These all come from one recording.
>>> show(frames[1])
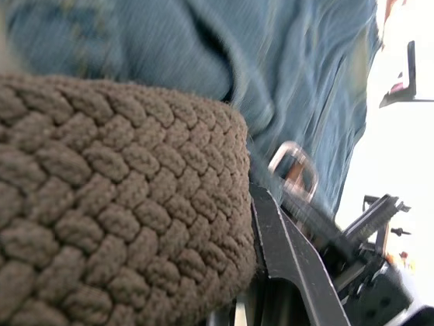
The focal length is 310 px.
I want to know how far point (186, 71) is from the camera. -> Approximately 83 mm
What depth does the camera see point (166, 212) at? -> Approximately 54 mm
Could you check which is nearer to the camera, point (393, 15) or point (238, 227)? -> Point (238, 227)
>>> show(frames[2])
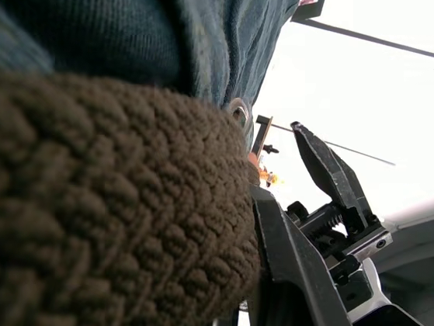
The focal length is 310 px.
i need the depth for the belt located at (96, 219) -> Approximately 48 mm
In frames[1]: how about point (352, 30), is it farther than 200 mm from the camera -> Yep
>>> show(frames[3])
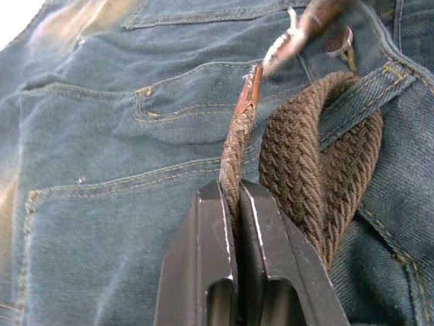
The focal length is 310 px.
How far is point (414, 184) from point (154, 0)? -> Approximately 283 mm
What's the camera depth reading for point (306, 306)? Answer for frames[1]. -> Approximately 55 mm
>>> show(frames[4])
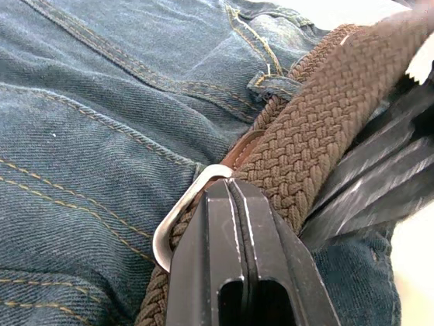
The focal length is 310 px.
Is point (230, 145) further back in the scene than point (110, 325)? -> Yep
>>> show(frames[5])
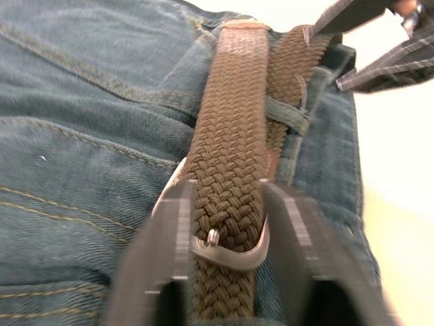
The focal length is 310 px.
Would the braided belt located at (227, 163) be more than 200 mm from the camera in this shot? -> Nope
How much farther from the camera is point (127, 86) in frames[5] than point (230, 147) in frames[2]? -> 116 mm
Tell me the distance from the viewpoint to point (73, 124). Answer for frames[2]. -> Approximately 46 mm
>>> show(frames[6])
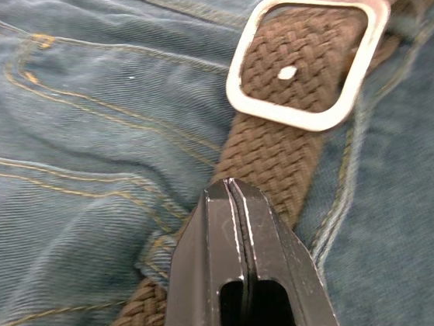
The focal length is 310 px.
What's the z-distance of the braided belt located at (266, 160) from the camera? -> Approximately 97 mm
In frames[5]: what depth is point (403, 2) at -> Approximately 171 mm
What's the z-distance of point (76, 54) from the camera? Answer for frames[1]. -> Approximately 68 mm
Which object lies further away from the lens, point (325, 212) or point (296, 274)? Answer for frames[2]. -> Point (325, 212)
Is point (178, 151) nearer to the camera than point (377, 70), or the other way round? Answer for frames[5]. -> Point (178, 151)
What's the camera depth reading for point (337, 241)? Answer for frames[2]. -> Approximately 156 mm
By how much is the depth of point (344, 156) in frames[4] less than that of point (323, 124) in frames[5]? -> 87 mm
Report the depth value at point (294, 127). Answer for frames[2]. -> Approximately 168 mm
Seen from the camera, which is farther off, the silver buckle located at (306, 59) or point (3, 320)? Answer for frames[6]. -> The silver buckle located at (306, 59)
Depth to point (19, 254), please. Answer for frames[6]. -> Approximately 87 mm
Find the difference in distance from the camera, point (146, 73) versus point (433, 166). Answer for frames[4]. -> Approximately 74 mm
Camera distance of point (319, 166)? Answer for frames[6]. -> Approximately 105 mm
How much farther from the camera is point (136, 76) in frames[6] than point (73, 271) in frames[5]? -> 26 mm
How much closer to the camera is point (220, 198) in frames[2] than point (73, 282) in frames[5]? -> 36 mm
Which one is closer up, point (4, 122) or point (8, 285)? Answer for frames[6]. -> Point (8, 285)
